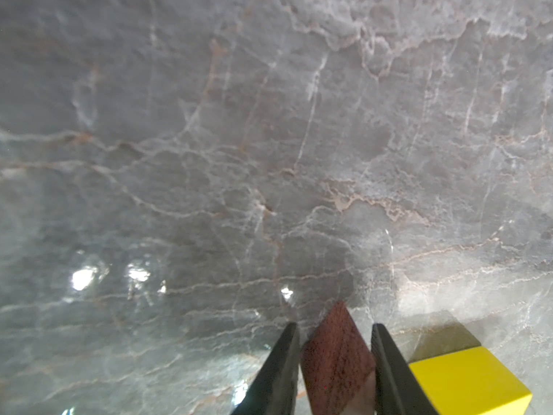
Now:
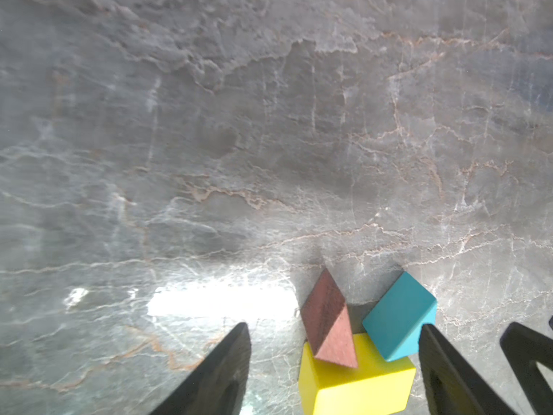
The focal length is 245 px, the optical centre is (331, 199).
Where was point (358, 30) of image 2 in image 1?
[532, 11]
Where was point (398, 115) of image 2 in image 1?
[545, 116]
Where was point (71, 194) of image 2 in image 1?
[209, 201]
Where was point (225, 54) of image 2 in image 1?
[399, 31]
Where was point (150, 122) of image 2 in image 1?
[307, 113]
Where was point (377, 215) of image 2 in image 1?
[500, 228]
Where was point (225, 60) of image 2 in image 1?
[398, 39]
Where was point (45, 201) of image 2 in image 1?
[180, 209]
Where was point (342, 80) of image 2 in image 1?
[504, 72]
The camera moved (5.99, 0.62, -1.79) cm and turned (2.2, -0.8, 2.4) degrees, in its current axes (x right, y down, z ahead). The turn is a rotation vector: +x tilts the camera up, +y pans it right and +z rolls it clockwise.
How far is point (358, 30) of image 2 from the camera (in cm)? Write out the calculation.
Match in image 1: (532, 11)
Lens distortion: small, but non-square pixels can throw off triangulation
Estimated depth ≈ 10.8 cm
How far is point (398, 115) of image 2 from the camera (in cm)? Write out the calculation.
Match in image 1: (545, 116)
Lens distortion: small, but non-square pixels can throw off triangulation
Estimated depth ≈ 12.5 cm
